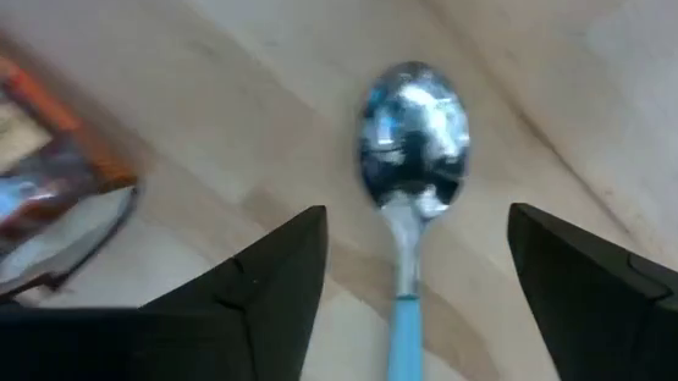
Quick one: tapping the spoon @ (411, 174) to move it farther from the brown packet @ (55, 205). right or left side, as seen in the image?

left

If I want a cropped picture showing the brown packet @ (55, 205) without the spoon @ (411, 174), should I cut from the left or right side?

right

